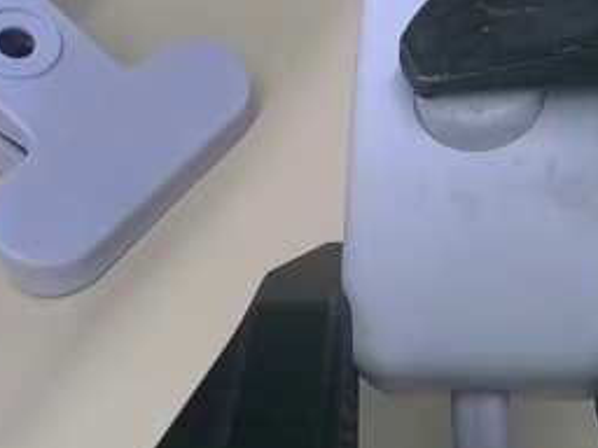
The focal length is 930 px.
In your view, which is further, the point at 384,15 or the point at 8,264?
the point at 8,264

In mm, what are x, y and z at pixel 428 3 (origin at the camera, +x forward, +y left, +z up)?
(85, -12, 21)

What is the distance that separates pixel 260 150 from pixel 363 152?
0.461 ft

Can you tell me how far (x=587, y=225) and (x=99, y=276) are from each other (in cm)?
14.6

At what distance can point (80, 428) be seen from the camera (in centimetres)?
18.5

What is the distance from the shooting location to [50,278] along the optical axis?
0.202 meters

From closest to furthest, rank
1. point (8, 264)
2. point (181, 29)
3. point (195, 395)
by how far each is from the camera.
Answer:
point (195, 395) → point (8, 264) → point (181, 29)

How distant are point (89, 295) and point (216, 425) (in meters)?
0.140

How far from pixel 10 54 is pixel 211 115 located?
4.9cm

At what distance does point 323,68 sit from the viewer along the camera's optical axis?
0.241m

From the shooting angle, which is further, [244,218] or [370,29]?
[244,218]

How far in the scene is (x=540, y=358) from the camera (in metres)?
0.076

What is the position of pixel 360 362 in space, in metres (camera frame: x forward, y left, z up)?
(0.082, -0.006, -0.012)

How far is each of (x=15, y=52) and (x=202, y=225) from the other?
6.1 centimetres

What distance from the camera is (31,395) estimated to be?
0.192 metres

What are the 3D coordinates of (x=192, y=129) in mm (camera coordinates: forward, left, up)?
(219, 24, 22)

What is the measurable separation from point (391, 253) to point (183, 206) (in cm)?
14.1

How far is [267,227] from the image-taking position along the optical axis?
0.210 meters

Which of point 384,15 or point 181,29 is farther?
point 181,29

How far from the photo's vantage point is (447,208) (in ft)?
0.268

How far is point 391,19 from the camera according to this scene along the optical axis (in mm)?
91

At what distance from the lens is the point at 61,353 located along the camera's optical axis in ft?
0.648

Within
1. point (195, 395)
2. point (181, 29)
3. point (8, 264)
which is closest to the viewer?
point (195, 395)
